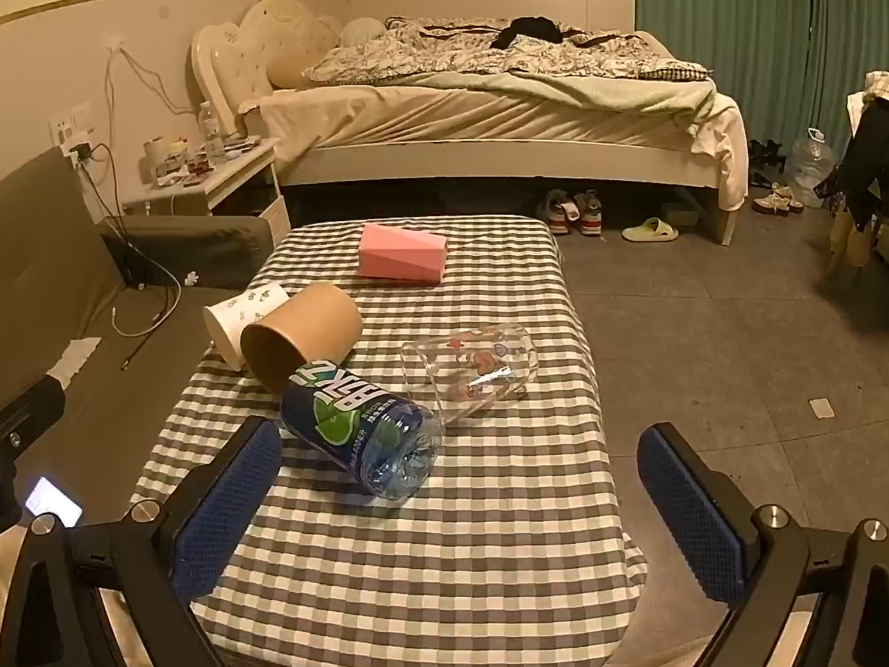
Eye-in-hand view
A gripper starting at the camera moves straight at a fixed speed. Which of the pink cup @ (403, 252) or the blue plastic bottle @ (361, 432) takes more time to reach?
Answer:
The pink cup
If the photo is rotated 90 degrees clockwise, which ends up farther left: the pink cup @ (403, 252) or the blue plastic bottle @ (361, 432)?
Answer:
The blue plastic bottle
If only the left half of the picture were blacked out, would the brown paper cup @ (301, 338) be mostly blacked out too?
Answer:
Yes
If a torch held at the camera lights two identical objects, which ends up lit more weakly, the pink cup @ (403, 252) or the brown paper cup @ (301, 338)?
Answer:
The pink cup
